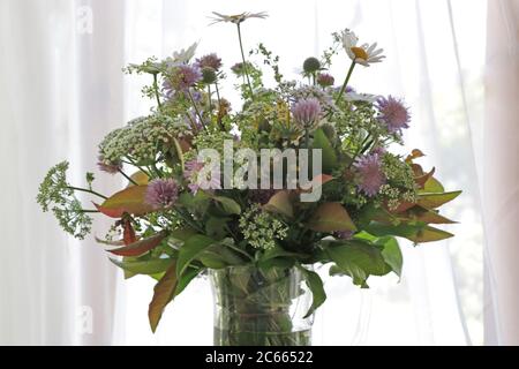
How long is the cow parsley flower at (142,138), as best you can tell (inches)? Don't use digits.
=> Three inches.
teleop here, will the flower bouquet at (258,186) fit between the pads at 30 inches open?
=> Yes.
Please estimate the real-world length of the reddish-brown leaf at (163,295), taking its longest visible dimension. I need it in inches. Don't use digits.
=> Three inches.
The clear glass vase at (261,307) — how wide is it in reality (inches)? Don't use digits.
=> Four inches.
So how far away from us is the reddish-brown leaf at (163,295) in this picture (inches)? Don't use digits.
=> Forty-seven inches.
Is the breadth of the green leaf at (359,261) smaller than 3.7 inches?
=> Yes.
